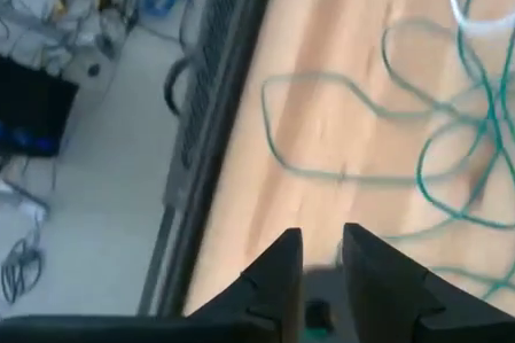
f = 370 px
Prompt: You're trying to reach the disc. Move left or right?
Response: Right.

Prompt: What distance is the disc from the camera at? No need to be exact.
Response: About 24 cm.

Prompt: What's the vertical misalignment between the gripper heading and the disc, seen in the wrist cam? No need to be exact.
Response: 12 cm down.

